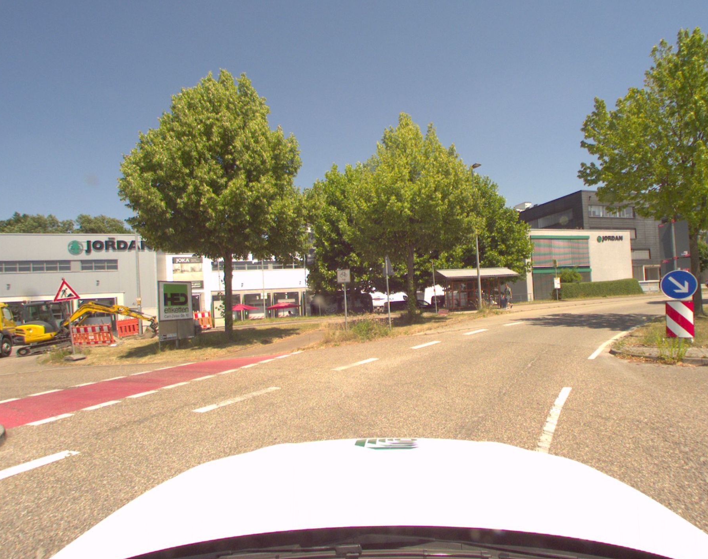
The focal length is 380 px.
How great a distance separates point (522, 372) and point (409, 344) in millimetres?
4390

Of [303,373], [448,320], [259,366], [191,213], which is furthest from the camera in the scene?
[448,320]

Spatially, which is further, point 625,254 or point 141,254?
point 141,254

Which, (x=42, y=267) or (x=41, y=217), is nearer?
(x=42, y=267)

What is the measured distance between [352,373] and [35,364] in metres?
14.6

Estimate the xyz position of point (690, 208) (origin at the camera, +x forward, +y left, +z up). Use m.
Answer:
(11.79, -11.02, 2.29)

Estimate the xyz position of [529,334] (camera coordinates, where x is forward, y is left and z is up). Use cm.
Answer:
(1179, -566, -172)

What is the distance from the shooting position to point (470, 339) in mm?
11277

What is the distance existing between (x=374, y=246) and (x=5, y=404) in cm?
1193

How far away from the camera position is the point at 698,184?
34.6 ft

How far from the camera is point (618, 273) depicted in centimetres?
3850

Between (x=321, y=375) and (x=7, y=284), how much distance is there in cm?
4799

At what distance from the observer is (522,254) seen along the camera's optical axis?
28.4 meters

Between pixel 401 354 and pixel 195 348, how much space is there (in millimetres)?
8528

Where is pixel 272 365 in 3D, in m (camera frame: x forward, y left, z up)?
(9.29, 1.91, -2.04)

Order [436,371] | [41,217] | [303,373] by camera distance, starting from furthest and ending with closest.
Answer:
[41,217] > [303,373] > [436,371]

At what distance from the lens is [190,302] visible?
49.8ft

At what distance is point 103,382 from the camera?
9095mm

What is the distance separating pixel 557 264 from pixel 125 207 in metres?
29.3

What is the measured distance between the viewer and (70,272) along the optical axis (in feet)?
140

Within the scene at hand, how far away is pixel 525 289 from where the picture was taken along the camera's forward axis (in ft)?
118

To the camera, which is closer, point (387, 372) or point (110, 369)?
point (387, 372)

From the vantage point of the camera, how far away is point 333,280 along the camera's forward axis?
1045 inches
